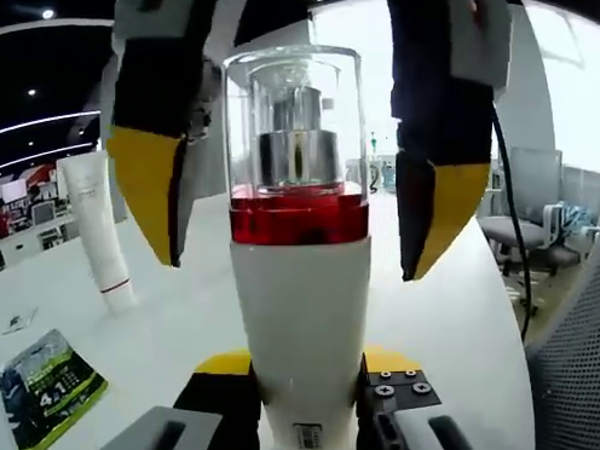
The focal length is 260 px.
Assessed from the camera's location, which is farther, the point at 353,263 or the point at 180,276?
the point at 180,276

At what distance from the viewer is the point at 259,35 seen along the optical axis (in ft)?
8.139

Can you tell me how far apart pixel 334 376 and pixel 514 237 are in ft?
4.704

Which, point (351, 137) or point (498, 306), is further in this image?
point (498, 306)

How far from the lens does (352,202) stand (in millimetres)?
63

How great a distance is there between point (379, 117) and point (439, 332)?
2.384 meters

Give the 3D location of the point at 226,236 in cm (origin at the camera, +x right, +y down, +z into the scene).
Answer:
(-14.7, 2.3, 49.8)

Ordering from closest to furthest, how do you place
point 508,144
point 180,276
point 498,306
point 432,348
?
point 432,348 < point 498,306 < point 180,276 < point 508,144

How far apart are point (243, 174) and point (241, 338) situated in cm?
17.7

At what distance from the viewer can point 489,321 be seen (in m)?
0.170

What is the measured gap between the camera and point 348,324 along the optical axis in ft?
0.229

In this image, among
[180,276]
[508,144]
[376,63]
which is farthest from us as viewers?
[376,63]

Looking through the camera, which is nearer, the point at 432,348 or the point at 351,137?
the point at 351,137

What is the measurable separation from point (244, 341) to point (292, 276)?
16.1cm

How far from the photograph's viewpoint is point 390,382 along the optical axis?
69mm

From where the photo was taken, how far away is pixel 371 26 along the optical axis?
1.941 metres

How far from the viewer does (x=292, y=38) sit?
2324mm

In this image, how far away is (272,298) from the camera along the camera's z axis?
6.5 centimetres

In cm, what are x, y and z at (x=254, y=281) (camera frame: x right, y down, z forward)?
(-1.2, 1.5, 6.5)

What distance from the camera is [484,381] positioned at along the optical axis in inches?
4.44

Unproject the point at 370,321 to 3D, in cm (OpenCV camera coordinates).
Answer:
(6.2, 8.4, 20.6)

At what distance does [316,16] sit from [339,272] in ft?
10.341

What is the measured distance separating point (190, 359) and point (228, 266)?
18.7 centimetres
